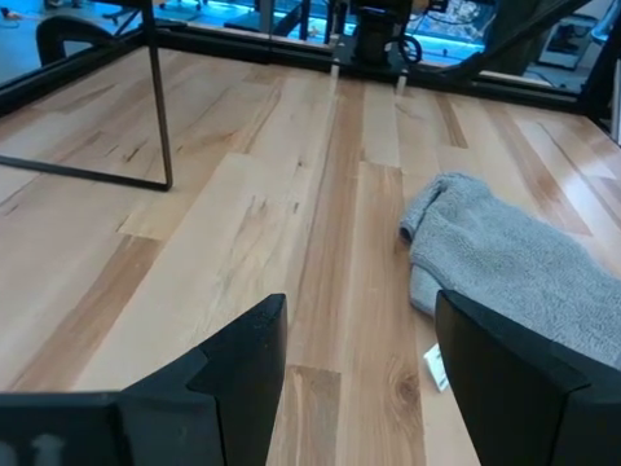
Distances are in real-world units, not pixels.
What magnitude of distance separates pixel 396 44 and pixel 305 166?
0.372 metres

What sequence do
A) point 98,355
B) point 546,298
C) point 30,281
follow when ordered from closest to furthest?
point 98,355, point 30,281, point 546,298

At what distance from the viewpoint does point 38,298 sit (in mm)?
246

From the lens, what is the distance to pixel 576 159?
519mm

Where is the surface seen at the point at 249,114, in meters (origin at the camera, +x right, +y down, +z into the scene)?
(-0.073, -0.141, 0.502)

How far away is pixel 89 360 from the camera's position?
0.218m

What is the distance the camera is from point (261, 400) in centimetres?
7.9

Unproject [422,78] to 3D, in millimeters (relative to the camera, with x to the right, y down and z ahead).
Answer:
(181, -250, 674)

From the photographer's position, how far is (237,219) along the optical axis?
0.331m

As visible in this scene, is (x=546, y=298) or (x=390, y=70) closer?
(x=546, y=298)

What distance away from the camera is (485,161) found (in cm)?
48.0

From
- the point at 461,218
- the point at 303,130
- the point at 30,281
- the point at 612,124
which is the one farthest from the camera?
the point at 612,124

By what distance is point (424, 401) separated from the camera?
0.726 ft

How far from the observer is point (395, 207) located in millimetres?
374

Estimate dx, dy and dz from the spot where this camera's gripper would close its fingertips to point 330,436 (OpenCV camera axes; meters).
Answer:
(-0.003, 0.078, 0.091)

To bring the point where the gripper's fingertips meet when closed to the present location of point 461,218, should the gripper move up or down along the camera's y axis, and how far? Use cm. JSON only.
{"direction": "up", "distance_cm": 3.2}

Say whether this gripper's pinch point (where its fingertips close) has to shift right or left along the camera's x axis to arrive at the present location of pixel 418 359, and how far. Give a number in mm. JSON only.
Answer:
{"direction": "right", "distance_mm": 50}

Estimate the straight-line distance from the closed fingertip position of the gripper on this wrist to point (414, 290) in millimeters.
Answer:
174

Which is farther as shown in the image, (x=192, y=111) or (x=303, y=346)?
(x=192, y=111)

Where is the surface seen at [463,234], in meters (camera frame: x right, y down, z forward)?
(0.114, 0.001, 0.308)

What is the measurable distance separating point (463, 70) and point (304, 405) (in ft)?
2.052

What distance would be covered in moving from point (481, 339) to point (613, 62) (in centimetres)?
74.5

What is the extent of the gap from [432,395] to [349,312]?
0.230ft

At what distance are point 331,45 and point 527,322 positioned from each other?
0.602 metres

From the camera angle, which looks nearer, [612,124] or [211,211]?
[211,211]

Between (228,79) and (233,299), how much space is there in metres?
0.426

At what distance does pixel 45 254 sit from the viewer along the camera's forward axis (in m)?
0.275
